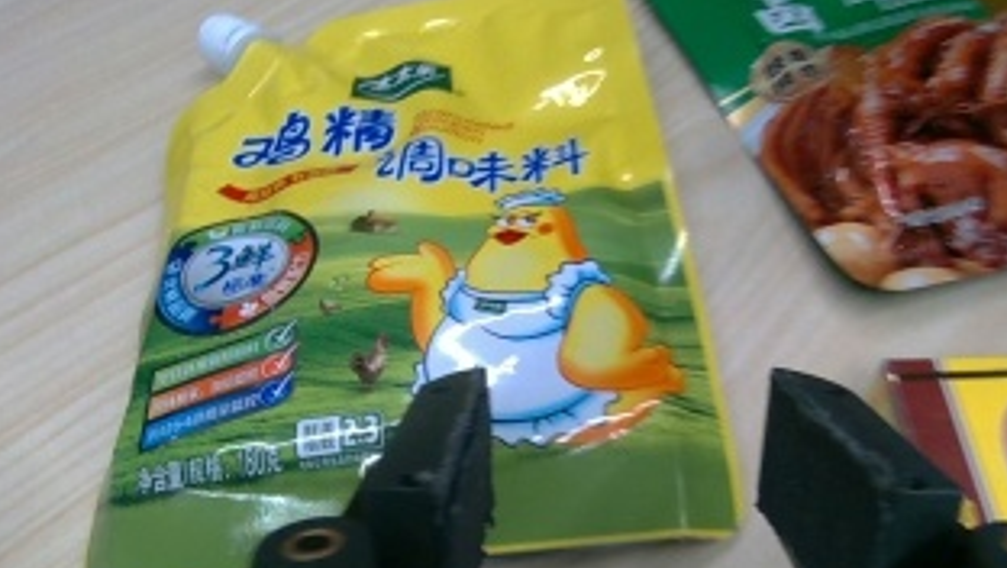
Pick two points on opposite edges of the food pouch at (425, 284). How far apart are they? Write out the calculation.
Real size ≈ 13.5 cm
Edges: (150, 316), (689, 255)
Size in pixels = √((689 − 150)² + (316 − 255)²) = 542 px
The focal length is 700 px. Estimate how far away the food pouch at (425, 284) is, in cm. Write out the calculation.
Depth = focal length × real size / size in pixels = 700 × 13.5 / 542 = 17.4 cm
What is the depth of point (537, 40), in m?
0.23
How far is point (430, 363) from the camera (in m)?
0.15
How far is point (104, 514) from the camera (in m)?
0.15
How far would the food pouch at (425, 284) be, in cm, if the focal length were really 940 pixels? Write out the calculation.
Depth = focal length × real size / size in pixels = 940 × 13.5 / 542 = 23.4 cm
